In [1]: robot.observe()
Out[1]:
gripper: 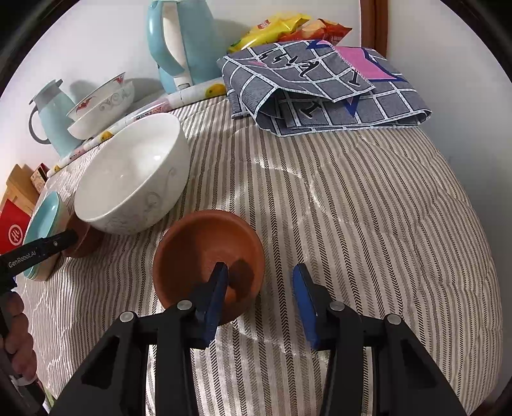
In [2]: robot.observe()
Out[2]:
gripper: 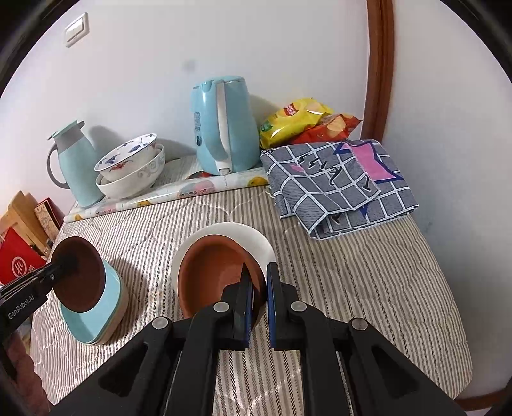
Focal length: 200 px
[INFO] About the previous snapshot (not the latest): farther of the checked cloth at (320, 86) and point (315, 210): checked cloth at (320, 86)
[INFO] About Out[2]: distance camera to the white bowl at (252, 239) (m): 0.240
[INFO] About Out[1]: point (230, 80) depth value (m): 0.193
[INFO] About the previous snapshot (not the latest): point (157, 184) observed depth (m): 0.115
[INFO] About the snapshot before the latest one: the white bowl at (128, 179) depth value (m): 0.173
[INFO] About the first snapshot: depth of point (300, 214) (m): 0.147
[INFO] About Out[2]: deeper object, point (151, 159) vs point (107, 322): point (151, 159)
